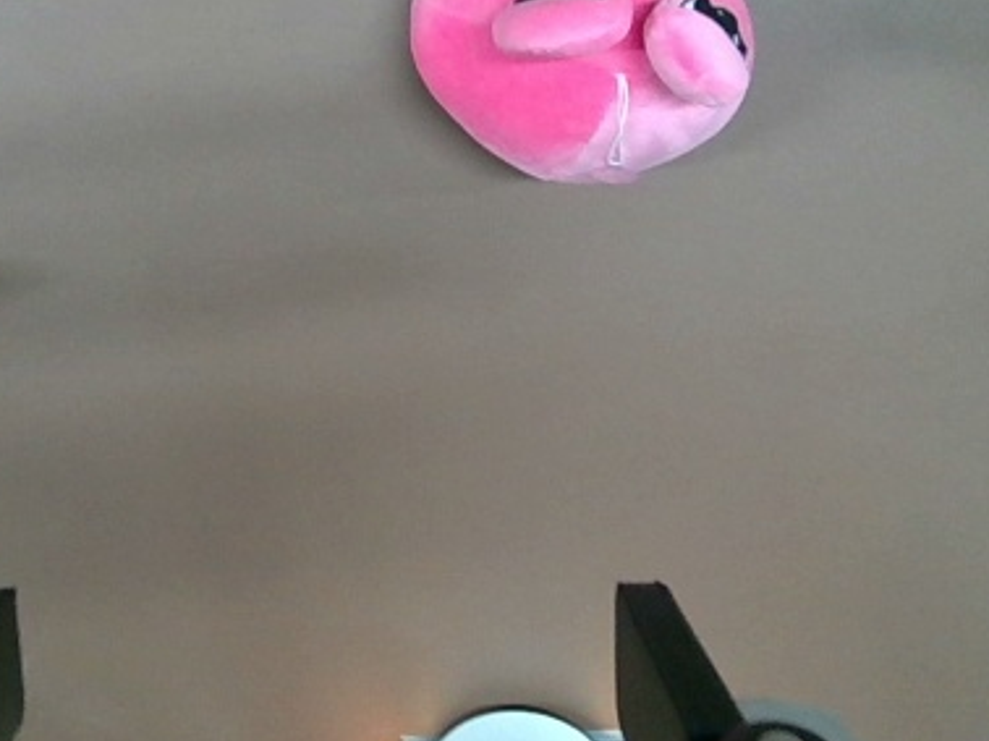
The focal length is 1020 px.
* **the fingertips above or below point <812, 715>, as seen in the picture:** above
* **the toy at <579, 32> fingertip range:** 34.3 cm
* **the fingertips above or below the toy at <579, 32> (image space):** below
